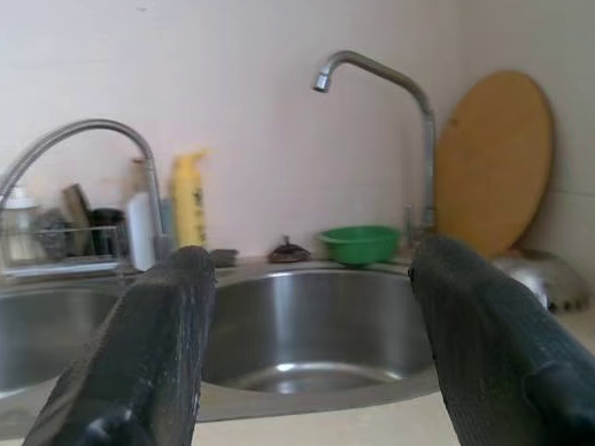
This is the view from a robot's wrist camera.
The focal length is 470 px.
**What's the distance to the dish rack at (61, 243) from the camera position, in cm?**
approximately 76.4cm

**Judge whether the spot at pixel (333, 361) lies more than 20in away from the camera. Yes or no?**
yes

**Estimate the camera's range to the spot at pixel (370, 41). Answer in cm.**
approximately 84.1cm

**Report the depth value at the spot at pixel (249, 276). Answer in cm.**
approximately 72.6cm

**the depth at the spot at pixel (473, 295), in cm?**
approximately 7.3cm

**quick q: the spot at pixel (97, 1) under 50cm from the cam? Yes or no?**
no

